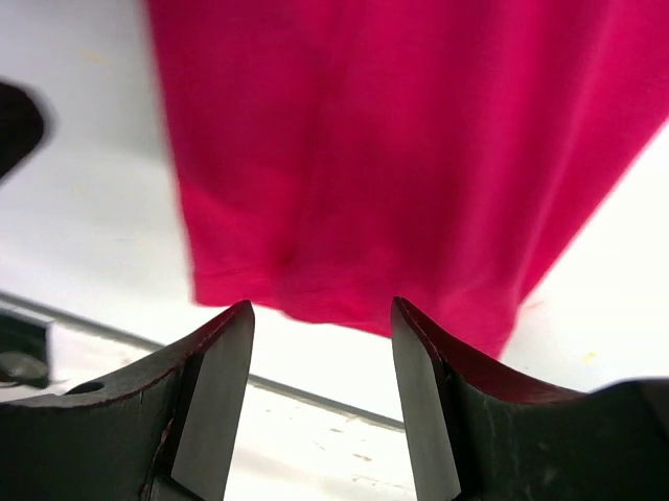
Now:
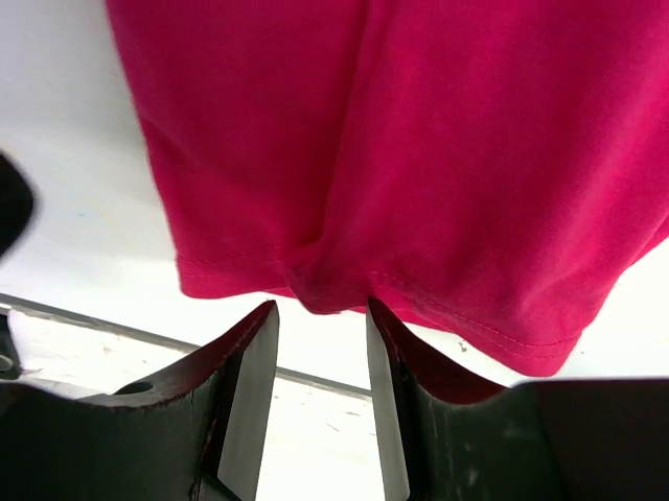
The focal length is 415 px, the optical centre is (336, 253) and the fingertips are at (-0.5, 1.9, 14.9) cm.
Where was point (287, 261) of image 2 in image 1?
[273, 275]
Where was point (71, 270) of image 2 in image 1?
[109, 286]
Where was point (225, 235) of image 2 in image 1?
[229, 252]
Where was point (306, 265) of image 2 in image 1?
[288, 277]
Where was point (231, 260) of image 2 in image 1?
[233, 273]
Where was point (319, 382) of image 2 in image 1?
[304, 396]
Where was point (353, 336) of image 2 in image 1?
[332, 349]
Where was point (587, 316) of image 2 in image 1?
[504, 323]
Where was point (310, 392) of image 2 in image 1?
[298, 407]
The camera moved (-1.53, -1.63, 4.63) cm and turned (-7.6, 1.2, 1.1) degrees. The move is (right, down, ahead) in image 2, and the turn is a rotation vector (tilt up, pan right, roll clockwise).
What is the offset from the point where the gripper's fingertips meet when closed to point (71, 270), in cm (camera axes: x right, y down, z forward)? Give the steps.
In image 1: (109, 286)
Lens distortion: small
Corrected for the turn = (109, 286) rotated by (7.6, -1.2, -1.1) degrees = (98, 235)
Disparity in y = 235 - 270 = -35 px
Pixels from centre = 235 - 253 = -18 px
Depth = (focal length * move down - pixels from centre * move ahead) / disparity = (415 * (-1.63) - (-18) * 4.63) / (-35) = (-676.45 - (-83.34)) / (-35) = -593.11 / (-35) = 16.9 cm
Right of the camera = (x - centre x) * depth / focal length = (71 - 336) * 16.9 / 415 = -10.8 cm
Down from the camera = (y - centre y) * depth / focal length = (270 - 253) * 16.9 / 415 = 0.7 cm
Offset = (right, down, depth) - fingertips = (-10.8, 0.7, 16.9) - (-0.5, 1.9, 14.9) = (-10.3, -1.2, 2.0) cm
Would the fingertips close on that exact spot? no
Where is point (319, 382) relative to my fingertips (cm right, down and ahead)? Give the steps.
In image 1: (304, 396)
Lens distortion: small
Corrected for the turn = (304, 396) rotated by (7.6, -1.2, -1.1) degrees = (299, 338)
Disparity in y = 338 - 382 = -44 px
Pixels from centre = 338 - 253 = 85 px
Depth = (focal length * move down - pixels from centre * move ahead) / disparity = (415 * (-1.63) - 85 * 4.63) / (-44) = (-676.45 - 393.55) / (-44) = -1070 / (-44) = 24.3 cm
Right of the camera = (x - centre x) * depth / focal length = (319 - 336) * 24.3 / 415 = -1.0 cm
Down from the camera = (y - centre y) * depth / focal length = (382 - 253) * 24.3 / 415 = 7.6 cm
Offset = (right, down, depth) - fingertips = (-1.0, 7.6, 24.3) - (-0.5, 1.9, 14.9) = (-0.5, 5.7, 9.4) cm
Would the fingertips close on that exact spot? no
